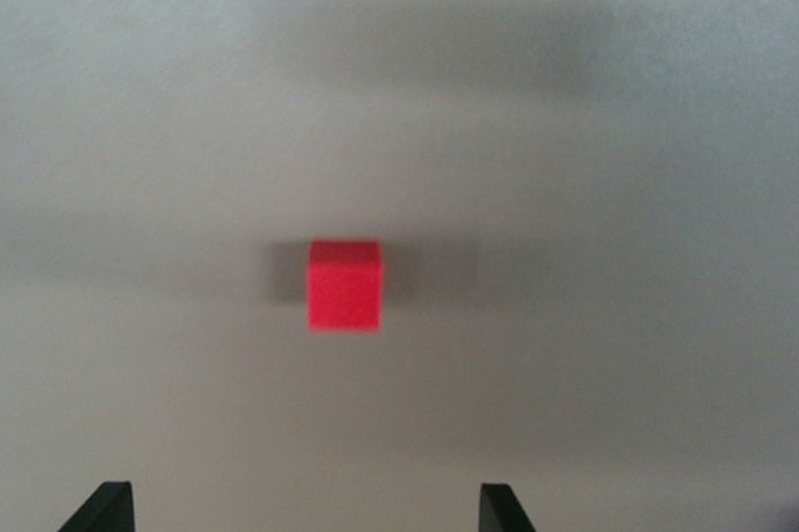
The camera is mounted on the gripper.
In this picture, how far from the camera is the red cube at column 344, row 278? Measure in inches. Format: JSON
Answer:
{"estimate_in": 10.9}
Set the gripper width for the red cube at column 344, row 278: how wide is it? Measure in inches. Format: JSON
Answer:
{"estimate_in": 1.3}
